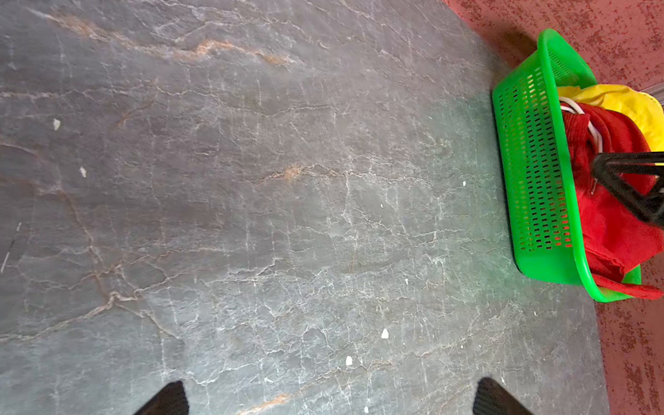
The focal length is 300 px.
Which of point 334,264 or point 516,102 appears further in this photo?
point 516,102

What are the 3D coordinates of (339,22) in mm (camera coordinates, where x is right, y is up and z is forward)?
(8, 191, 349)

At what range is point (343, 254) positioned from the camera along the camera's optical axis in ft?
0.93

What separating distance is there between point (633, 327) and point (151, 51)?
915 millimetres

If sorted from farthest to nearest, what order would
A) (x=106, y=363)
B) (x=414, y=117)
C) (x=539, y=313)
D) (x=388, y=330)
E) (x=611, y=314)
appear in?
(x=611, y=314) > (x=539, y=313) > (x=414, y=117) > (x=388, y=330) > (x=106, y=363)

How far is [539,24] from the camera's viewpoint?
0.56m

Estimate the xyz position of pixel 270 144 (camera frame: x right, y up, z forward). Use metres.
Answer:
(-0.052, 0.049, 0.264)

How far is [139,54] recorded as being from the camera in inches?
8.61

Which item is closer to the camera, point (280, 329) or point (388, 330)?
point (280, 329)

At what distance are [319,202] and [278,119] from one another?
0.08 m

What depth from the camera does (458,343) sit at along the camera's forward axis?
0.35 meters

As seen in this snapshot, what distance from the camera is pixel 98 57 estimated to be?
0.20m

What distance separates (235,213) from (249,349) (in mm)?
95

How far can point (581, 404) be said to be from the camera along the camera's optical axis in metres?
0.51

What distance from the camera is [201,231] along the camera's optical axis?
21.6 centimetres

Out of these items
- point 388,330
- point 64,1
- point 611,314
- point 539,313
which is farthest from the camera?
point 611,314

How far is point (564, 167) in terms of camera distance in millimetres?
401

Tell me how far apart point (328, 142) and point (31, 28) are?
0.703 feet

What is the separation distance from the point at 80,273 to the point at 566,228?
0.51m

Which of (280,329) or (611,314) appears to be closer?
(280,329)

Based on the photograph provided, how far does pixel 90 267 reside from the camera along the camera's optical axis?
0.18m

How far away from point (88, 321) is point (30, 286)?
0.03m

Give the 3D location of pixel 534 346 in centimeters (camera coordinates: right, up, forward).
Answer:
(30.7, -19.7, 45.6)
